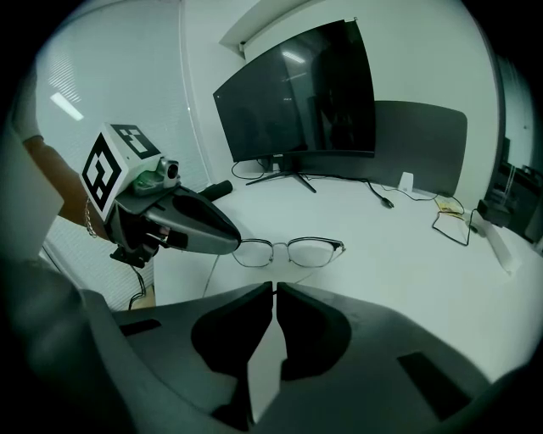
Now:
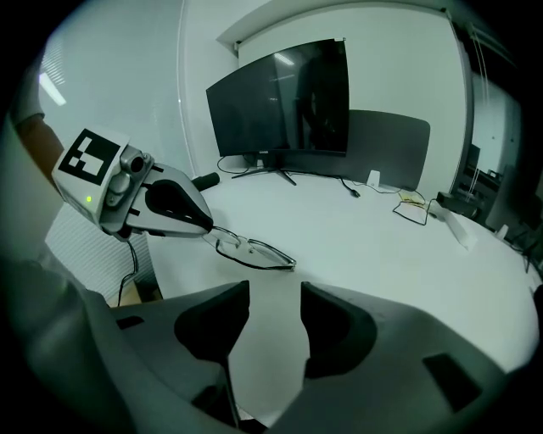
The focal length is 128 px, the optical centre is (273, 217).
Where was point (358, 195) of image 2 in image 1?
[391, 205]
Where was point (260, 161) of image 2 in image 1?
[275, 165]
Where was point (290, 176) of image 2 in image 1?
[309, 181]
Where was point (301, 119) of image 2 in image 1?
[321, 117]
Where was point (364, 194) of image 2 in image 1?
[397, 203]
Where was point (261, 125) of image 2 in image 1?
[275, 126]
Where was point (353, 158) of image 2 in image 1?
[382, 158]
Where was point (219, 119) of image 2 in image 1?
[230, 123]
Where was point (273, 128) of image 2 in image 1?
[288, 128]
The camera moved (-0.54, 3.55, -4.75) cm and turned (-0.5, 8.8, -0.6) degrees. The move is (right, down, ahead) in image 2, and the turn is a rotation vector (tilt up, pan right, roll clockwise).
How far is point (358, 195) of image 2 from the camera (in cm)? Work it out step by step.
In image 1: (391, 205)
Lens distortion: too large to triangulate
Depth ≈ 32.1 cm
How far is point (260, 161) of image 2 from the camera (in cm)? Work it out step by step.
In image 1: (275, 165)
Lens distortion: small
Corrected for the turn = (275, 165) rotated by (0.5, -8.8, 0.6) degrees = (256, 163)
Disparity in x = 256 − 260 = -4 px, too small to triangulate
Depth ≈ 66.2 cm
